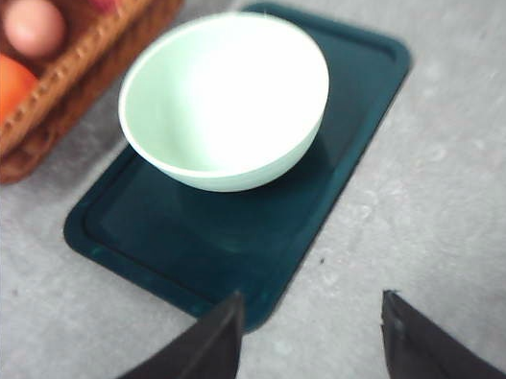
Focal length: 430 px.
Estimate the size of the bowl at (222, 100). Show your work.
True size ≈ 13.4 cm
Edge pixels: (127, 73), (320, 124)
Size in the image = √((320 - 127)² + (124 - 73)²) = 200 px
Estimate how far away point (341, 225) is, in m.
0.30
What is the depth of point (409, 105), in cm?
34.2
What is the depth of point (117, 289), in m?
0.29
